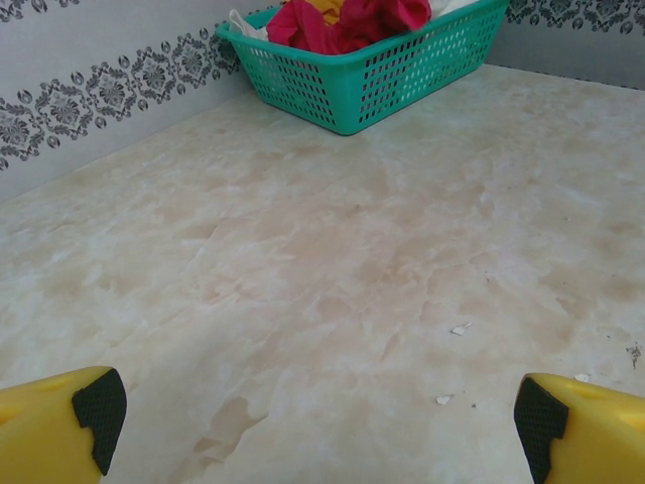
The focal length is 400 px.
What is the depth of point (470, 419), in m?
0.220
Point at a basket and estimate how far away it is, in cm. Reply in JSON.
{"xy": [344, 93], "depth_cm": 42.2}
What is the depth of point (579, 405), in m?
0.074
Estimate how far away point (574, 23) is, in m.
0.544
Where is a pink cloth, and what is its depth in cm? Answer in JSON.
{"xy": [368, 20], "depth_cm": 41.2}
